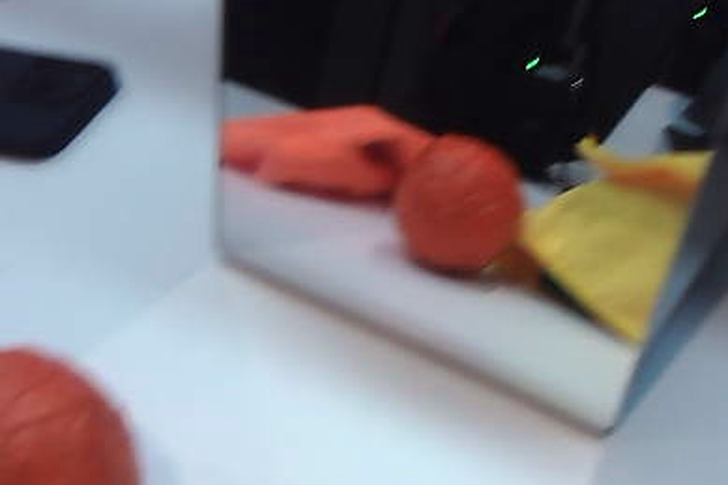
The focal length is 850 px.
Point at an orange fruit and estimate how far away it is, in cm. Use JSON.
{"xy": [461, 206], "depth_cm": 31.4}
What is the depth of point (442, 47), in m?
0.29
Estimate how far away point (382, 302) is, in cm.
35.0
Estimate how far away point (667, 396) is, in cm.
34.3
